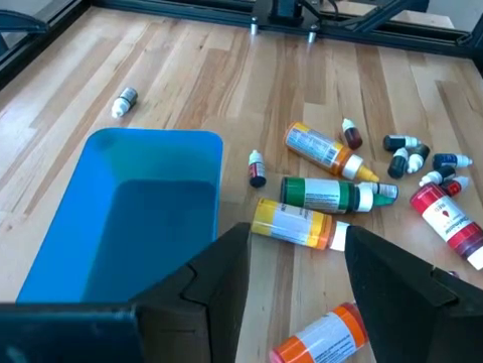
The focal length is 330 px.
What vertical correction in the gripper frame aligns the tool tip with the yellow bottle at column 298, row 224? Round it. 3 inches down
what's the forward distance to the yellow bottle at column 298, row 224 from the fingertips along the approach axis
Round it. 7 inches
